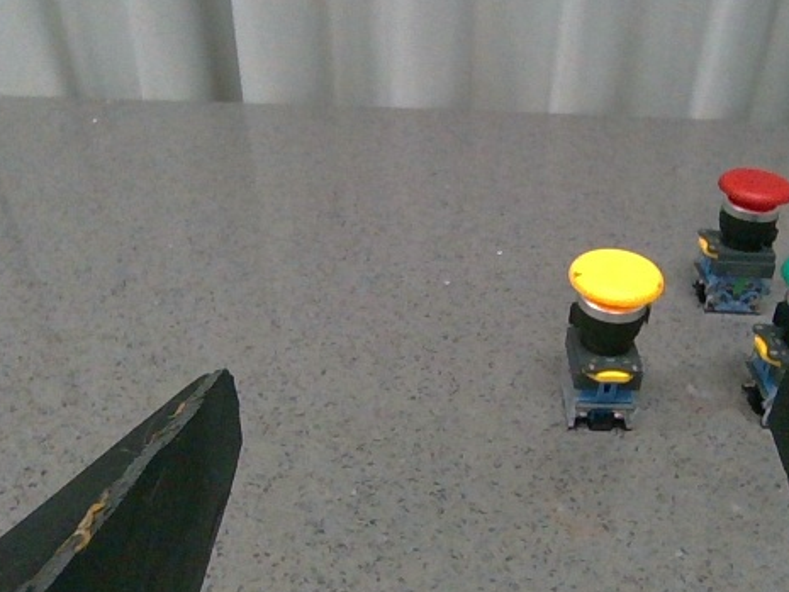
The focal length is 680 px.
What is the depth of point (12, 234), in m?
0.456
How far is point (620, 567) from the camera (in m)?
0.242
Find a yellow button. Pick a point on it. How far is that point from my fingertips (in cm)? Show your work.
Where the fingertips would meet: pixel (493, 386), depth ~ 10.2 cm
Yellow button: pixel (613, 277), depth ~ 27.7 cm
Ahead = object depth - fingertip depth = 27.7 - 10.2 = 17.5 cm
Right of the fingertips ~ 6.4 cm
Down from the fingertips ~ -0.8 cm
Total distance = sqrt(ahead**2 + right**2 + down**2) = sqrt(17.5**2 + 6.4**2 + (-0.8)**2) = 18.7 cm
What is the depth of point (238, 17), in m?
0.654
